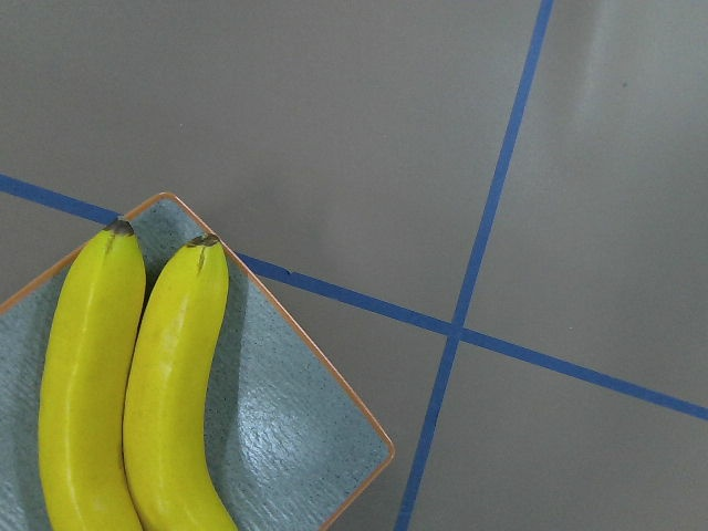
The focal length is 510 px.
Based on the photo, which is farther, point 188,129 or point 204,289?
point 188,129

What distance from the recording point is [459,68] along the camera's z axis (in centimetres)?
40.5

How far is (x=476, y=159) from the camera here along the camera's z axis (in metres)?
0.405

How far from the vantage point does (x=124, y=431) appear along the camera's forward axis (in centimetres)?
26.1

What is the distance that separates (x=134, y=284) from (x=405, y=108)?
0.238 m

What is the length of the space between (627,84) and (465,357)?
0.913 feet

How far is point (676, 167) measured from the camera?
0.453 metres

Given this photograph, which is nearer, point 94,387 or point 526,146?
point 94,387

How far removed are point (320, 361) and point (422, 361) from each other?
108 mm

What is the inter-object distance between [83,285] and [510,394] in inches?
12.26

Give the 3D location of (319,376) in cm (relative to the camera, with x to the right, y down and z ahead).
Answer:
(-2.1, 6.6, 30.9)

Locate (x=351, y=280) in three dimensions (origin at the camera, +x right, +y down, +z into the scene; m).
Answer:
(-0.002, 0.009, 0.377)

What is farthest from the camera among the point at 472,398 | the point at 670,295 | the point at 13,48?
the point at 670,295

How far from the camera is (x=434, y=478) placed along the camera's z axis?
38.6 centimetres

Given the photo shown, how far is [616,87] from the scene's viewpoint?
0.441 m

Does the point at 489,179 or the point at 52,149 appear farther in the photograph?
the point at 489,179

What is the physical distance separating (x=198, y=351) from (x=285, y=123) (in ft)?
0.594

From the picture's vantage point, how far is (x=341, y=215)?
1.236 feet

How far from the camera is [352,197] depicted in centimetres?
37.9

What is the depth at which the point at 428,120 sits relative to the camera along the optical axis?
39.7cm

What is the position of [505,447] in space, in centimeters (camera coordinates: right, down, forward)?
(11.8, 14.0, 40.1)

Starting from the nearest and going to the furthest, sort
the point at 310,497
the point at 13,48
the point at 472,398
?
1. the point at 310,497
2. the point at 13,48
3. the point at 472,398

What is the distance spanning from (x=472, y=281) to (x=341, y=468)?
17.5cm
